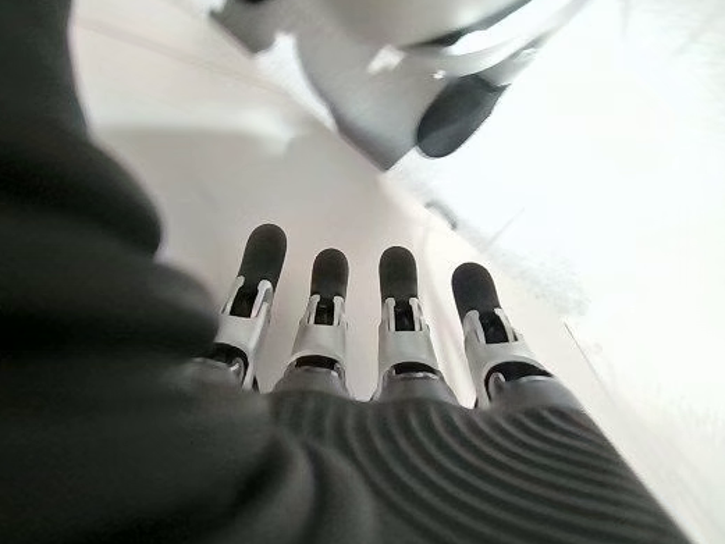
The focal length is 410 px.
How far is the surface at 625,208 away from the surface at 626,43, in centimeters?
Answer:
About 18.0 cm, straight-line.
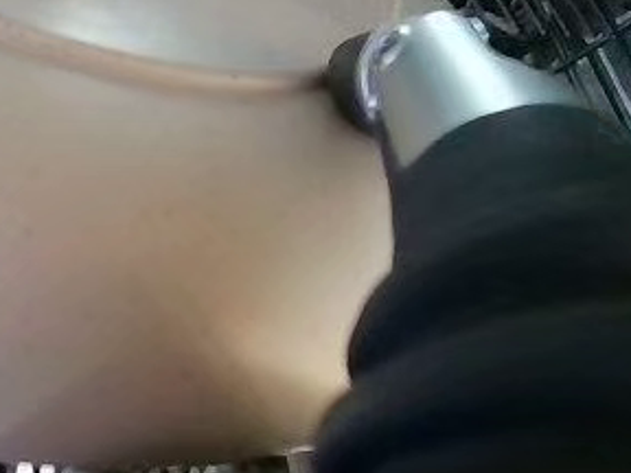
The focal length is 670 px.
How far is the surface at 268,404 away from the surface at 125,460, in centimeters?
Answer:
About 1.8 cm, straight-line.
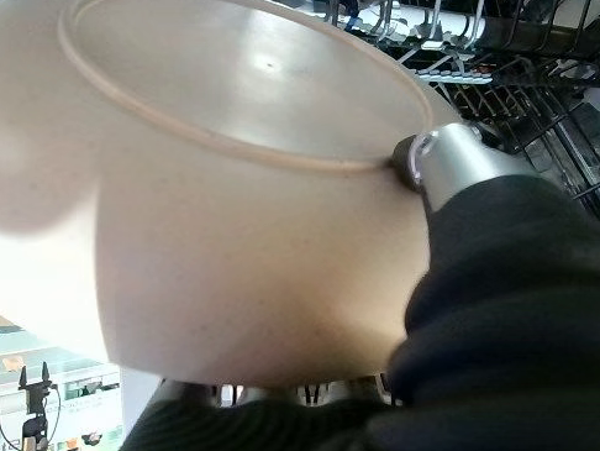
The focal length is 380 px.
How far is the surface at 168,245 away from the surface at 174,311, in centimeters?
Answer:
About 1.3 cm, straight-line.
